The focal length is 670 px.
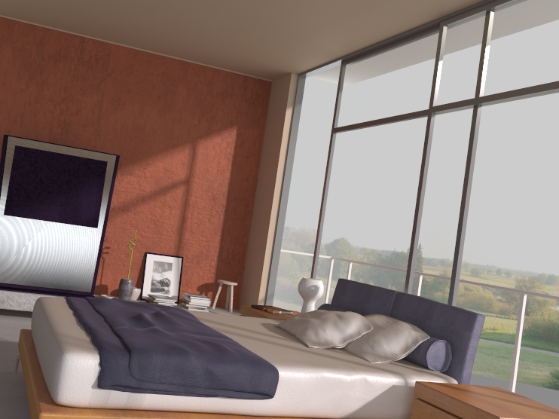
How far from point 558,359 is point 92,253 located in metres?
19.5

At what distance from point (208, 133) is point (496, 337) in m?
17.8

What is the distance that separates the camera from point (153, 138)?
25.6 feet

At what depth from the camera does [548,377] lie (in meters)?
22.5

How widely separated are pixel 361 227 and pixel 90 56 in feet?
58.9

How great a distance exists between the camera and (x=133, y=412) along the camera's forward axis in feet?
10.1

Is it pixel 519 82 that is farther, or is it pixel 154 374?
pixel 519 82

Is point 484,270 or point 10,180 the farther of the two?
point 484,270

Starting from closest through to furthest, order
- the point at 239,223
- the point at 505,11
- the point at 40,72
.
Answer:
the point at 505,11 → the point at 40,72 → the point at 239,223

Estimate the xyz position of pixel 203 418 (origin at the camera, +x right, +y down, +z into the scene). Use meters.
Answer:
(-0.36, 0.99, 3.16)

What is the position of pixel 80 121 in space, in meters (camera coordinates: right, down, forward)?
(-2.26, -0.99, 7.45)

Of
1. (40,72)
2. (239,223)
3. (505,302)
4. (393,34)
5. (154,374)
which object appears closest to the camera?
(154,374)

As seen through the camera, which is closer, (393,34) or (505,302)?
(393,34)

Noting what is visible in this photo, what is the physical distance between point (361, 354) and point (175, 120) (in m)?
4.64

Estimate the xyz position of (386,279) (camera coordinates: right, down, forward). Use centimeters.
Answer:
(382, 248, 2412)

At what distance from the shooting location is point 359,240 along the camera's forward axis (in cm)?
2449

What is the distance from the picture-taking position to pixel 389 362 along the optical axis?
395cm

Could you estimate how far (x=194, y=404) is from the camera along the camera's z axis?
319 cm

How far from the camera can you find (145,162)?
775 cm

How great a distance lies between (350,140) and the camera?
2487 cm

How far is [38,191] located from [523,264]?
765 inches

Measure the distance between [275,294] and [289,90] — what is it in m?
17.9

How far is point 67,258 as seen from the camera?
274 inches
